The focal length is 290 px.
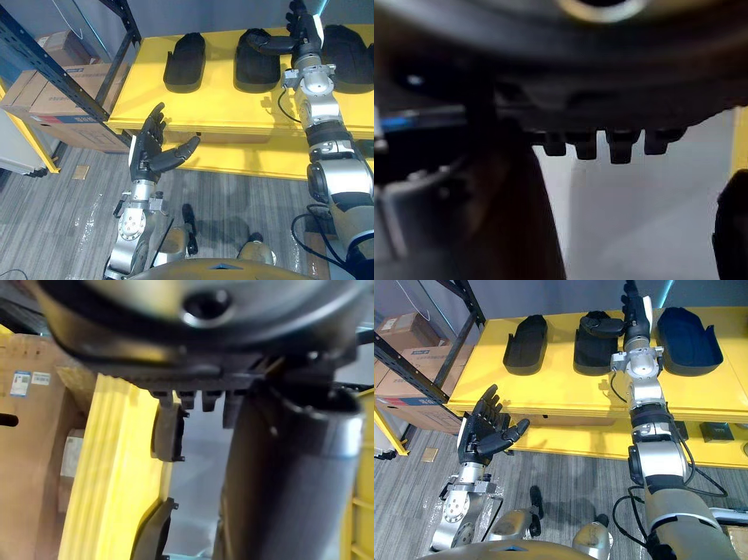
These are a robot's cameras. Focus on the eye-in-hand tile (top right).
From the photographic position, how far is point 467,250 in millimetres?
45

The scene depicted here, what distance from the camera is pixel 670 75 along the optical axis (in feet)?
0.170

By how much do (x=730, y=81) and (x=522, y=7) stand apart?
0.131ft

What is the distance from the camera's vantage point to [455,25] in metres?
0.050

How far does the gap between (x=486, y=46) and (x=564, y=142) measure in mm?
95

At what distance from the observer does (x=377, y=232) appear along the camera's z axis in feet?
0.131

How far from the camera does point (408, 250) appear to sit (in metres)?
0.041

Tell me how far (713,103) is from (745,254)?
0.112 m

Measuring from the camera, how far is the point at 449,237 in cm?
4.3

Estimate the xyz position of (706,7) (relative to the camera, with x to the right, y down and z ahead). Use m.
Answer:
(0.024, -0.021, 0.048)

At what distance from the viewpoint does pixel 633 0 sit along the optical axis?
50 millimetres

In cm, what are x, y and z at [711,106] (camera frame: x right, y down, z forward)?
(3.2, -0.7, 6.0)

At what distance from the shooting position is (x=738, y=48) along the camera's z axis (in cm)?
5.0

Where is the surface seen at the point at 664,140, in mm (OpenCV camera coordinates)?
(49, 0, 132)

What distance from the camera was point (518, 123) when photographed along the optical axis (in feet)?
0.199

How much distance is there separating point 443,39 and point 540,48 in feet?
0.051

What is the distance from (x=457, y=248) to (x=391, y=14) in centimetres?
3.9

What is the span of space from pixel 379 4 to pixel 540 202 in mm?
43
